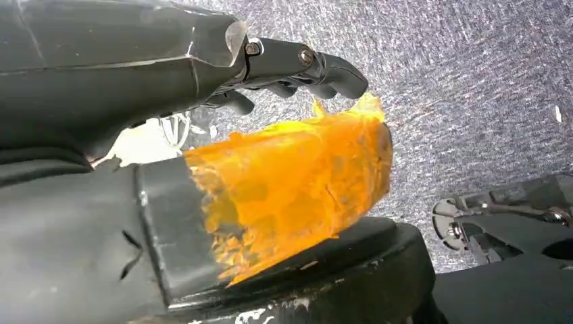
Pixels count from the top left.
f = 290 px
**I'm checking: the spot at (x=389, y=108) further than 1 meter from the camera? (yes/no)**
no

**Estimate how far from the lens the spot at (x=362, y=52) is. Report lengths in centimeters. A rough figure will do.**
56 centimeters

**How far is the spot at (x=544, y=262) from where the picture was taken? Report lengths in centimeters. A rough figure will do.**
14 centimeters

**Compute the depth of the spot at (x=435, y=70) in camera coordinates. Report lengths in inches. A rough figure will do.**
19 inches

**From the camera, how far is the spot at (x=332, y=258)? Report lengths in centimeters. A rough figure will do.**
8 centimeters

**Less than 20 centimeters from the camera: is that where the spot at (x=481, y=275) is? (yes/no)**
yes

